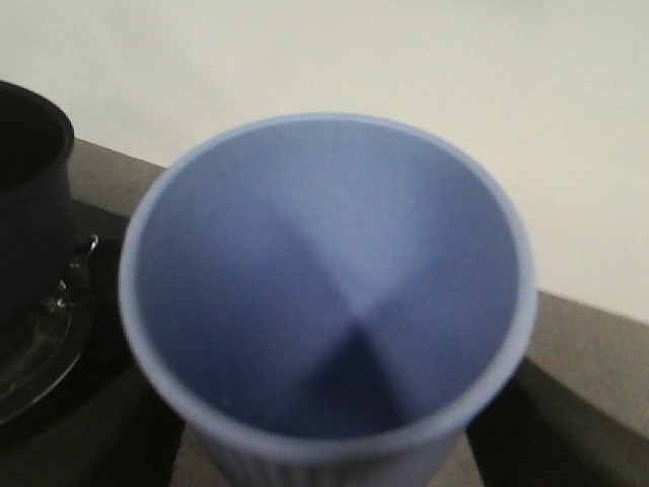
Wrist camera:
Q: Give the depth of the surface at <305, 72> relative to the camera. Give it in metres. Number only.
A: 0.446
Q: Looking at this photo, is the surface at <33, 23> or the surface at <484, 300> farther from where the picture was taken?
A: surface at <33, 23>
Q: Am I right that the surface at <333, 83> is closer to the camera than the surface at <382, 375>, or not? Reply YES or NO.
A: NO
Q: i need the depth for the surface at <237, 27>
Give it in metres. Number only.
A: 0.439
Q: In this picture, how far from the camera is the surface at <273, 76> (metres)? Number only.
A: 0.455
